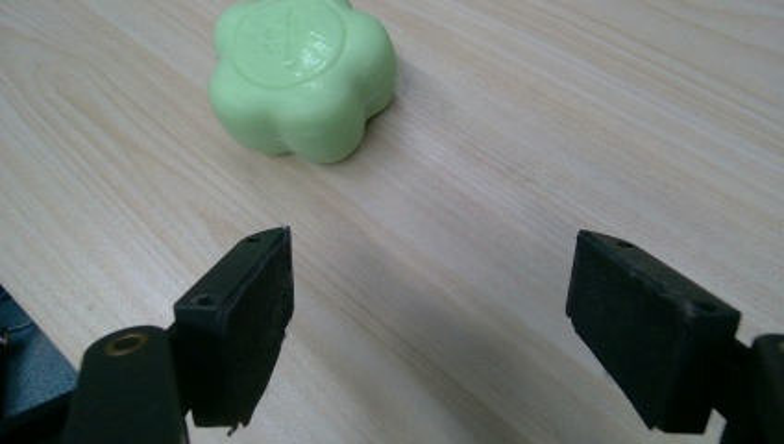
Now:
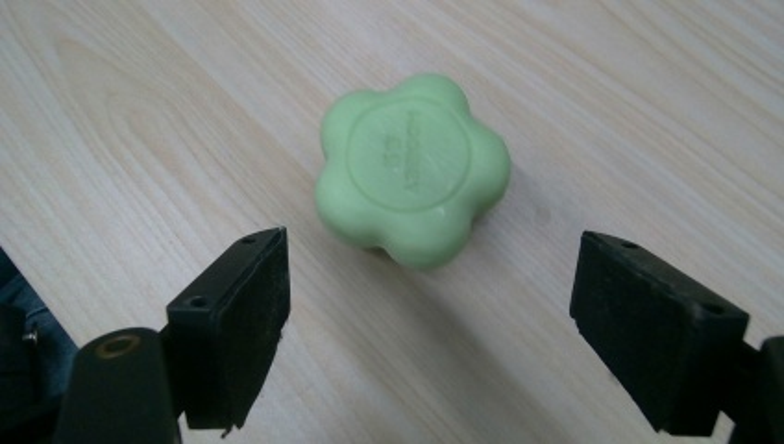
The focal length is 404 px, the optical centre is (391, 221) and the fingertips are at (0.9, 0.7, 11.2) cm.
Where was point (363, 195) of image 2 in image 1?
[249, 82]
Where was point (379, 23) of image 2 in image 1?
out of view
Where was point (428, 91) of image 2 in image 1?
out of view
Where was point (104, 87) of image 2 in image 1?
[32, 61]
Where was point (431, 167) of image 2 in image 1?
[308, 47]
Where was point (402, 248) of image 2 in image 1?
[289, 126]
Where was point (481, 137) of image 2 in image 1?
[357, 21]
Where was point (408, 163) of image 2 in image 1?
[286, 47]
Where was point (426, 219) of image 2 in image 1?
[305, 91]
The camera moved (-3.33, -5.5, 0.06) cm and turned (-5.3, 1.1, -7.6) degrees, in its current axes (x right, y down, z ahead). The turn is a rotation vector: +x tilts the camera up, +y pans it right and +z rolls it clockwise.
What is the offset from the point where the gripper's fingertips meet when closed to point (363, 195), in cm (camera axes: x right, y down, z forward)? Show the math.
In image 1: (249, 82)
Lens distortion: small
Without the rotation = (249, 82) rotated by (5.3, -1.1, 7.6) degrees = (258, 18)
Shift in y = 18 - 195 = -177 px
Pixels from centre = 18 - 221 = -203 px
Depth = (focal length * move down - pixels from centre * move ahead) / shift = (404 * (-5.5) - (-203) * 0.06) / (-177) = (-2222 - (-12.18)) / (-177) = -2209.82 / (-177) = 12.5 cm
Right of the camera = (x - centre x) * depth / focal length = (363 - 391) * 12.5 / 404 = -0.9 cm
Down from the camera = (y - centre y) * depth / focal length = (195 - 221) * 12.5 / 404 = -0.8 cm
From the fingertips = (right, down, depth) - fingertips = (-0.9, -0.8, 12.5) - (0.9, 0.7, 11.2) = (-1.8, -1.5, 1.3) cm
Is that point where the fingertips would close? no
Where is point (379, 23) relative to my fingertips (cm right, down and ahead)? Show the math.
In image 1: out of view, so can't triangulate
Depth ≈ 17.7 cm
Right of the camera = (x - centre x) * depth / focal length = (379 - 391) * 17.7 / 404 = -0.5 cm
Down from the camera = (y - centre y) * depth / focal length = (23 - 221) * 17.7 / 404 = -8.7 cm
From the fingertips = (right, down, depth) - fingertips = (-0.5, -8.7, 17.7) - (0.9, 0.7, 11.2) = (-1.4, -9.4, 6.5) cm
Is that point where the fingertips would close? no
